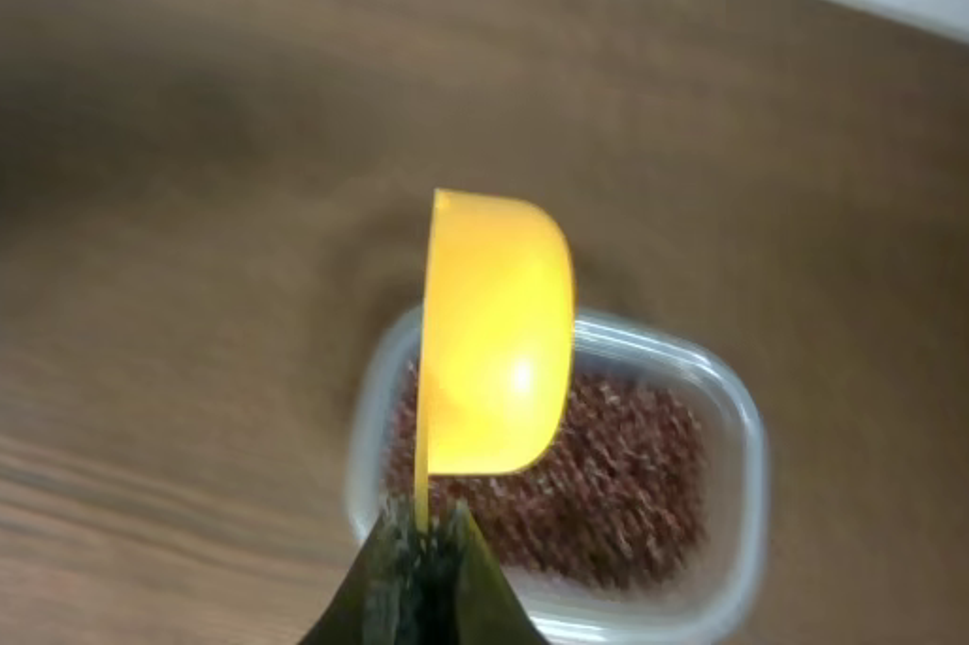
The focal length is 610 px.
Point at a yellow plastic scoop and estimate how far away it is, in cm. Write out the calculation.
Position in the image: (496, 363)
Opposite edges: (420, 356), (569, 365)
Apparent size = √((569 − 420)² + (365 − 356)²) = 149 px
True size ≈ 2.7 cm
Distance = focal length × true size ÷ apparent size = 610 × 2.7 ÷ 149 = 11.1 cm
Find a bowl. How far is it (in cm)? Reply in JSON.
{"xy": [685, 613], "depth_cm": 23.1}
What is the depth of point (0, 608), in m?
0.257
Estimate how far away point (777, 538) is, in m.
0.313
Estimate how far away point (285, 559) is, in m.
0.277
